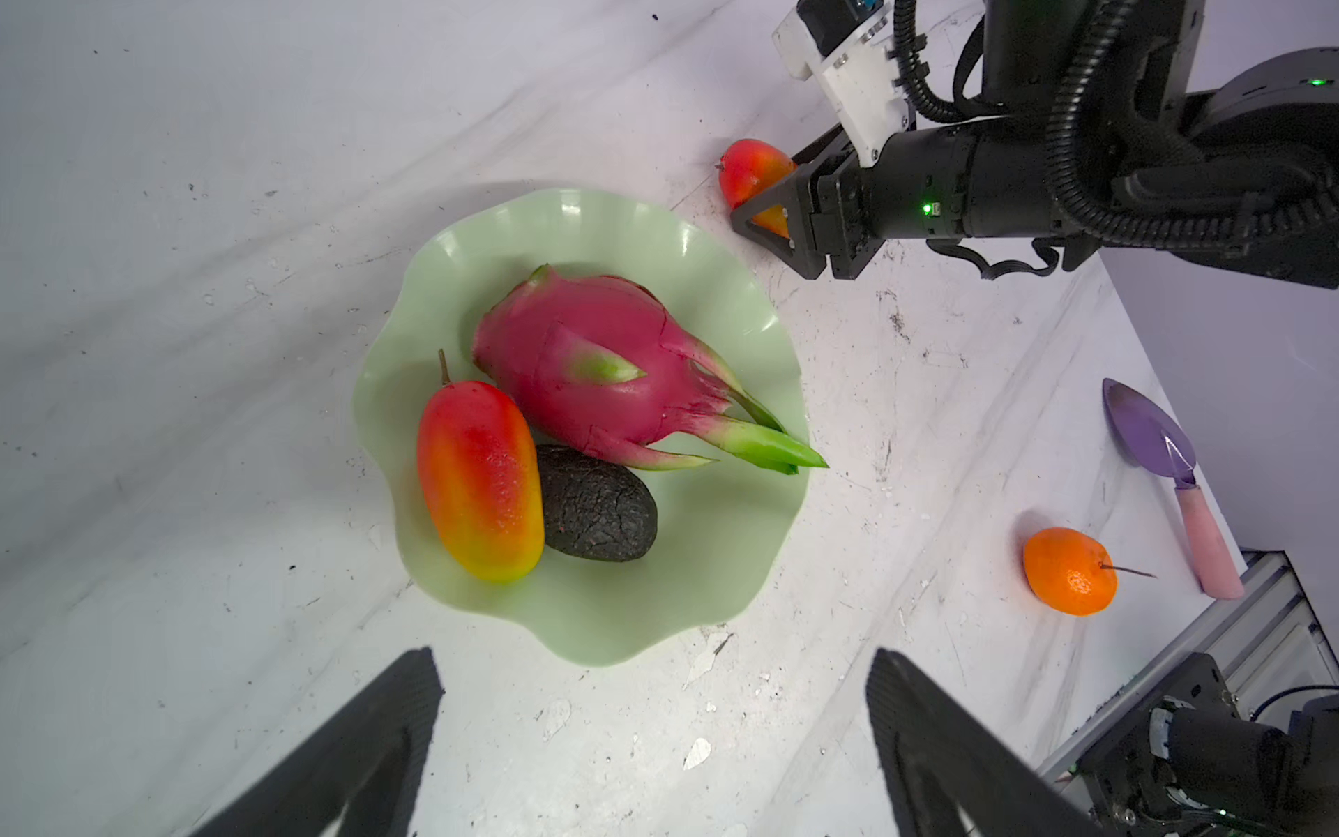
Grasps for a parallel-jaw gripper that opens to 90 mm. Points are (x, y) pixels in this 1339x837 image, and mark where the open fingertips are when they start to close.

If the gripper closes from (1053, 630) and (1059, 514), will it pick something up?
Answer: Yes

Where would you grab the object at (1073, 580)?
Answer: [[1050, 519], [1065, 626]]

